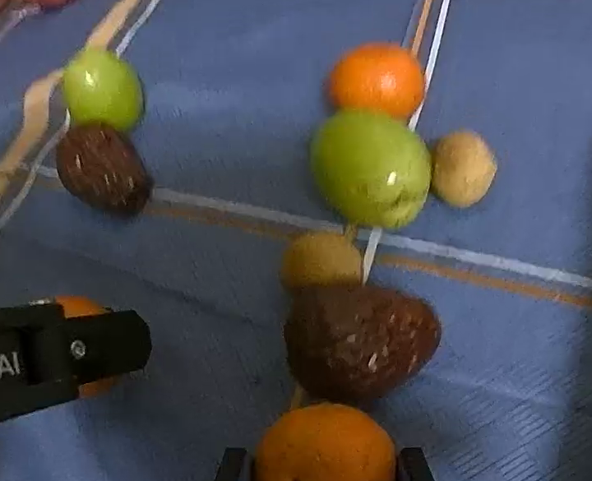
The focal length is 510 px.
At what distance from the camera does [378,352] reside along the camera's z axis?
0.427ft

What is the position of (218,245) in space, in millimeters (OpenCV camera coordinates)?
(-30, 2, 192)

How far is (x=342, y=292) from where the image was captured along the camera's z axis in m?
0.140

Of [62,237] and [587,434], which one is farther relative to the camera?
[62,237]

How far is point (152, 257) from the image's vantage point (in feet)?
0.648

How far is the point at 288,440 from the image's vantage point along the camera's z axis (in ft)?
0.342

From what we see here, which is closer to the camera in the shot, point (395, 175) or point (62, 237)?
point (395, 175)

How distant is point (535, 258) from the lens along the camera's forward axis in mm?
155

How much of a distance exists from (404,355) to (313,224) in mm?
69

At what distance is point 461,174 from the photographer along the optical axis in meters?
0.163

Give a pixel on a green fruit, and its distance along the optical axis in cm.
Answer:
(371,168), 15.6 cm

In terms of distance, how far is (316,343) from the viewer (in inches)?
5.26

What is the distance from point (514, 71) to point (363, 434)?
175 millimetres

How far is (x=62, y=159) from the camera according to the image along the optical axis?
0.708 feet

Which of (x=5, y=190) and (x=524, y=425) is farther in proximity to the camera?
(x=5, y=190)

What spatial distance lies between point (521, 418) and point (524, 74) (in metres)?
0.150

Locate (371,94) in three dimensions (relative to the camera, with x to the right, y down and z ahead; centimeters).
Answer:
(2.8, -5.6, 18.5)

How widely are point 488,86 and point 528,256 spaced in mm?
85
